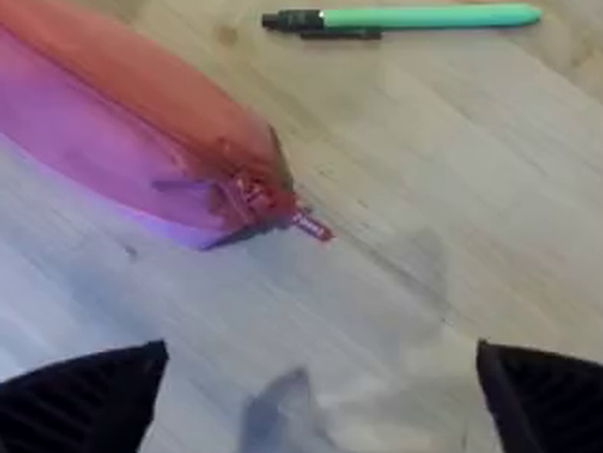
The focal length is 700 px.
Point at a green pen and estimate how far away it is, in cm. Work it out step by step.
Pixel: (404, 19)
Endpoints: (265, 26), (541, 17)
Size in the image = √((541 − 265)² + (26 − 17)²) = 276 px
Real size ≈ 14.5 cm
Distance = focal length × real size / size in the image = 700 × 14.5 / 276 = 36.8 cm
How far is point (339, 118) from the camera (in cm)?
37.5
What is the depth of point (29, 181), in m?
0.390
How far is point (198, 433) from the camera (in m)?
0.371
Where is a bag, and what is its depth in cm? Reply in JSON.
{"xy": [71, 105], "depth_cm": 30.7}
